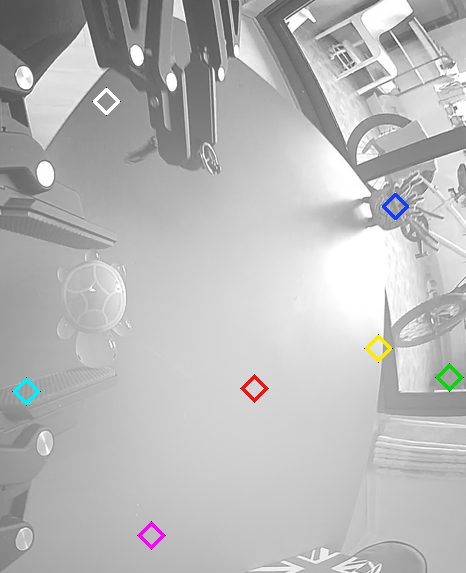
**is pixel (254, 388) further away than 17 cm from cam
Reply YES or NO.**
YES

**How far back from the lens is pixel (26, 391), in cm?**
7.5

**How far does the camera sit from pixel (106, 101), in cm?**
24.3

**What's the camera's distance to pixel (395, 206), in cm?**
49.1

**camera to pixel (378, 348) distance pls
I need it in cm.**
50.1

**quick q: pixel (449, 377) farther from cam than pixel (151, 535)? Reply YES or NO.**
YES

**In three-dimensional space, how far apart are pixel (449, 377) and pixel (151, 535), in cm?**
262.8

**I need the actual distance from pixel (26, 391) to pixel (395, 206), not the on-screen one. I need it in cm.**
55.1

